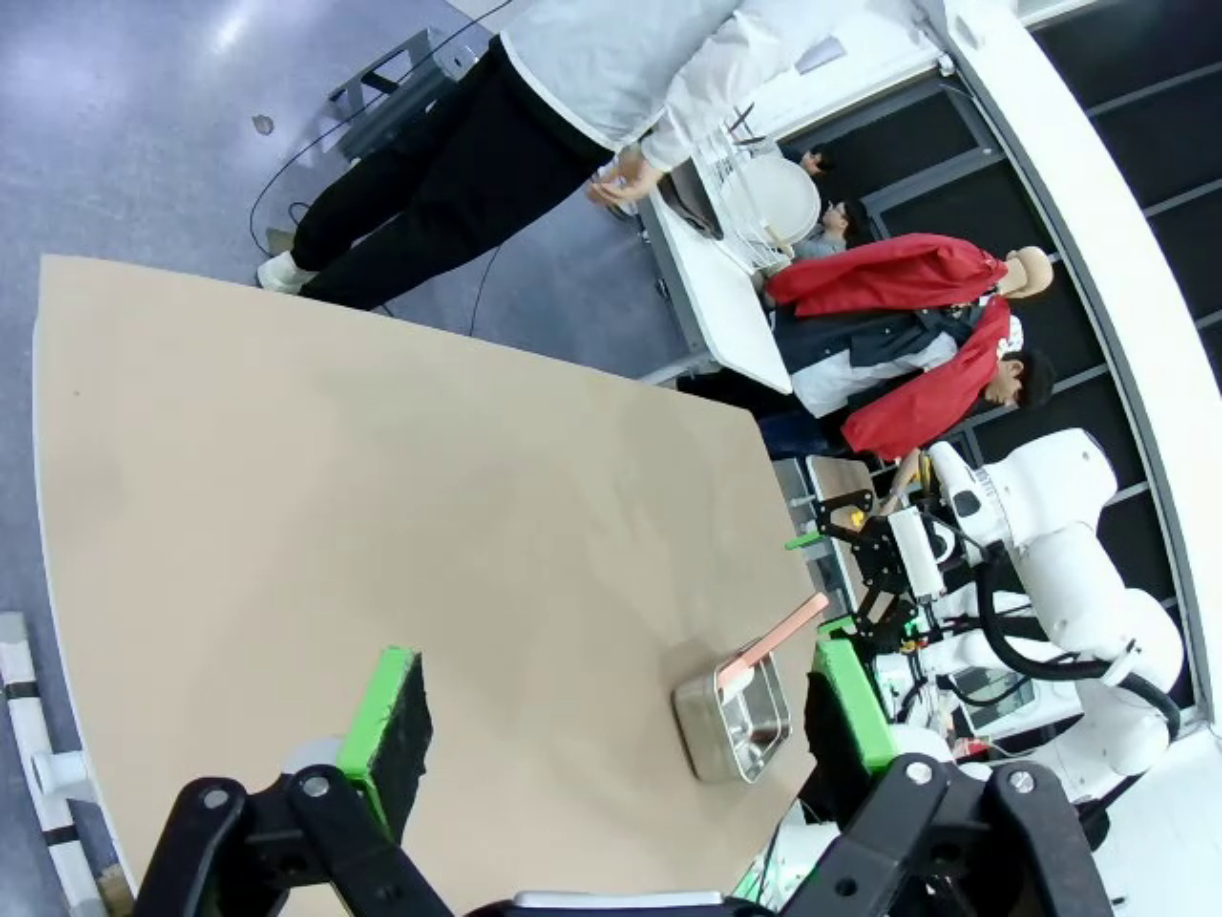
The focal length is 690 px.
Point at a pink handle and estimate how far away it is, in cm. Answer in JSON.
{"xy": [816, 602], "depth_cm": 66.6}
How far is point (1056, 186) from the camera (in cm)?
351.8
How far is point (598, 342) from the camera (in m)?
2.748
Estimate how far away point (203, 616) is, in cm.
30.7
